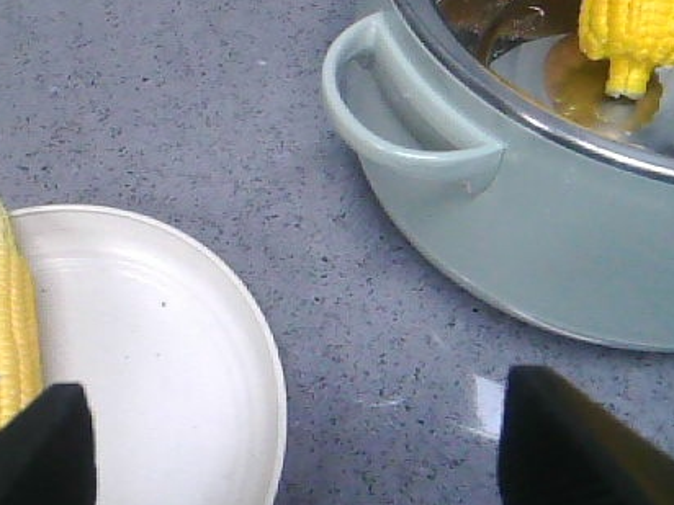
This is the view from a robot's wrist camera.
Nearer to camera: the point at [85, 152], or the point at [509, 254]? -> The point at [509, 254].
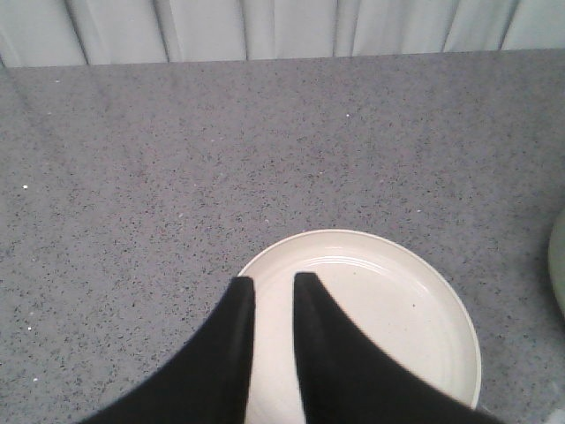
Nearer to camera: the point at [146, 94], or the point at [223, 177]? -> The point at [223, 177].
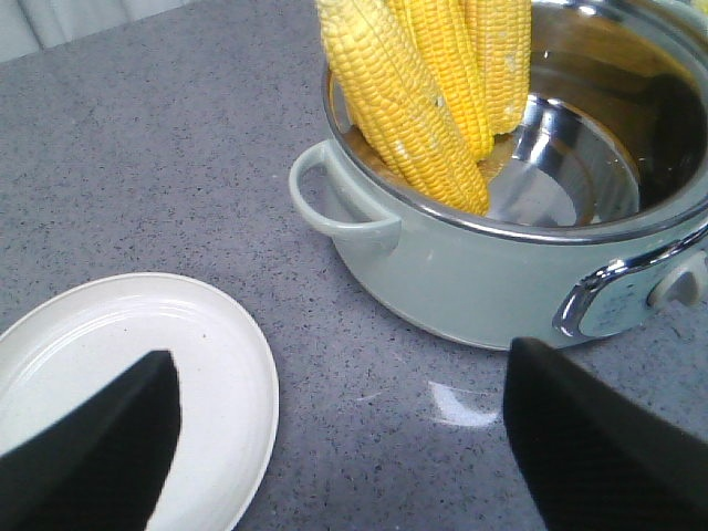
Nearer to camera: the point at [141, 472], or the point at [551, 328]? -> The point at [141, 472].
